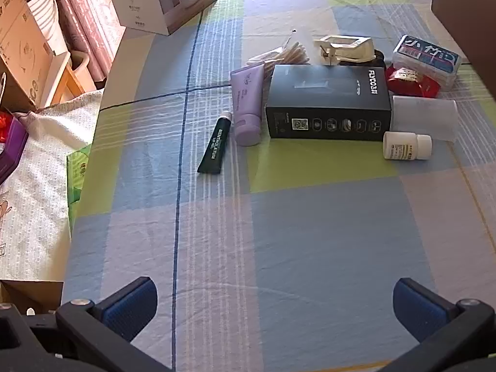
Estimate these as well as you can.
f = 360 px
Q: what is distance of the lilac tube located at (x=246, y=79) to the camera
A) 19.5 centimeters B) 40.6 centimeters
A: B
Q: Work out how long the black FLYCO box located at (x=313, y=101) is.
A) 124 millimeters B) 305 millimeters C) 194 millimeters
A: A
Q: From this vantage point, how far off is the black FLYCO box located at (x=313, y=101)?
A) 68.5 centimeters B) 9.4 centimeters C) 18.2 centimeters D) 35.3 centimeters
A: D
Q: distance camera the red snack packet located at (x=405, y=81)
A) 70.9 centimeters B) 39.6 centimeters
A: B
